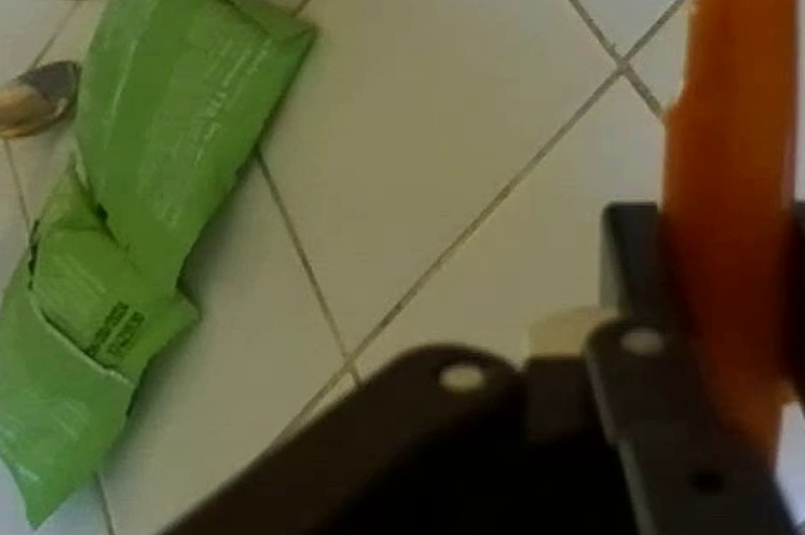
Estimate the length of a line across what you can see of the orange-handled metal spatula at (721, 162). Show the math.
True size: about 1.6 cm
Endpoints: (665, 162), (795, 164)
Apparent size = sqrt((795 - 665)^2 + (164 - 162)^2) = 130 px
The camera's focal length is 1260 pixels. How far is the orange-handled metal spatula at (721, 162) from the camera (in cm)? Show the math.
Distance = focal length * true size / apparent size = 1260 * 1.6 / 130 = 15.5 cm
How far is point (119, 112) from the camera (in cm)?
41.6
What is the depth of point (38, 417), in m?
0.406
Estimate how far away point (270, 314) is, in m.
0.376
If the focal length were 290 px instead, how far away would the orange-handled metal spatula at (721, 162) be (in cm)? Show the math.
Distance = focal length * true size / apparent size = 290 * 1.6 / 130 = 3.6 cm
